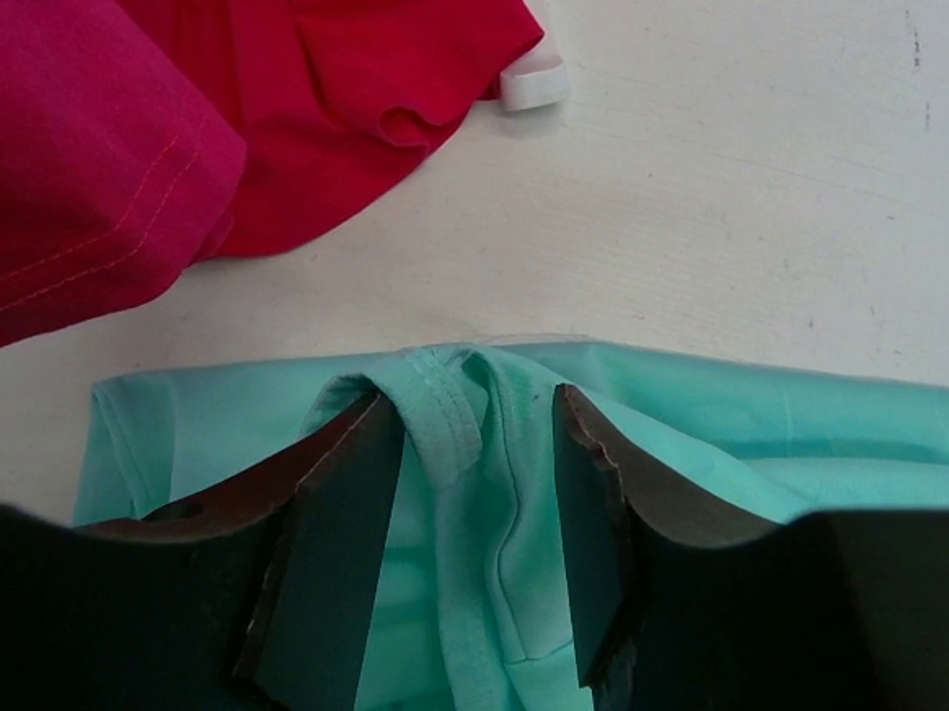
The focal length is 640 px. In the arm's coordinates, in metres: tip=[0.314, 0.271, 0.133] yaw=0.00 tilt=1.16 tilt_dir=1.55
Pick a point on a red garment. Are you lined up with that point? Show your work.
Red garment: pixel (110, 163)
Going straight down, the gripper lands at: (476, 409)
Gap right in the picture: about -0.069 m
Gap up in the picture: about 0.036 m
Picture right, in the arm's axes = (cos(yaw), sin(yaw)) = (cos(0.00), sin(0.00)) = (1.000, 0.000)
Picture up, in the arm's axes = (-sin(yaw), cos(yaw)) = (0.000, 1.000)
Move = gap right * picture right + gap up * picture up = -0.069 * (1.000, 0.000) + 0.036 * (0.000, 1.000) = (-0.069, 0.036) m
Goal = tip + move = (0.314, 0.271) + (-0.069, 0.036) = (0.245, 0.307) m
Length of the move = sqrt((-0.069)^2 + 0.036^2) = 0.078 m
Lined up (within 0.02 m)? 0.078 >= 0.02, so no
